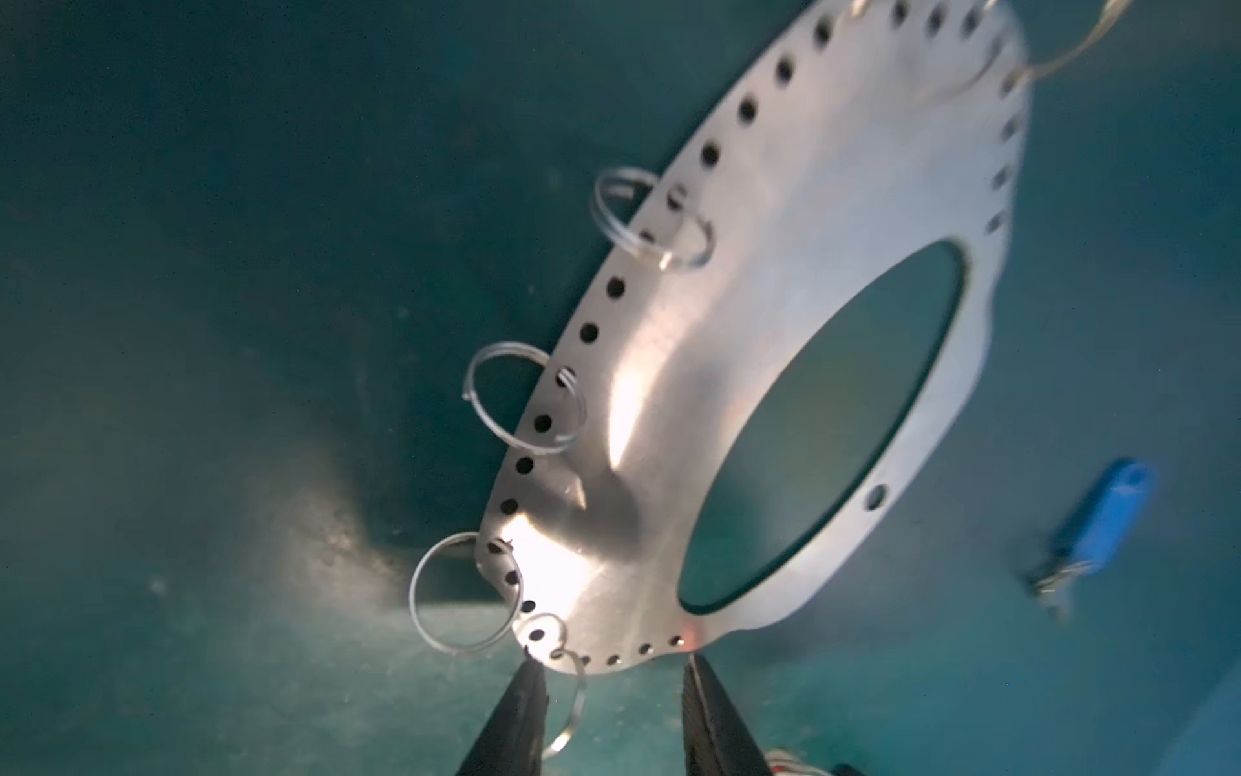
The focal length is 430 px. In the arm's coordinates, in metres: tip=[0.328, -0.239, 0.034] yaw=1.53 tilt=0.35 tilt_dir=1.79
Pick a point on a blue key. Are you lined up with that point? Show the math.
Blue key: pixel (1101, 518)
Spot straight below the gripper: (577, 603)
Gap right in the image: about 0.230 m
Gap up in the image: about -0.018 m, after correcting for the viewing angle (in raw pixels, the point is above the landing spot)
Image right, in the arm's axes = (cos(yaw), sin(yaw)) = (cos(1.53), sin(1.53)) = (0.041, 0.999)
Image up, in the arm's axes = (-sin(yaw), cos(yaw)) = (-0.999, 0.041)
Move = gap right * image right + gap up * image up = 0.230 * (0.041, 0.999) + (-0.018) * (-0.999, 0.041) = (0.027, 0.229) m
Target = tip + move = (0.328, -0.239) + (0.027, 0.229) = (0.355, -0.010) m
Distance to move = sqrt(0.027^2 + 0.229^2) = 0.231 m
Lined up (within 0.02 m)? 0.231 >= 0.02, so no
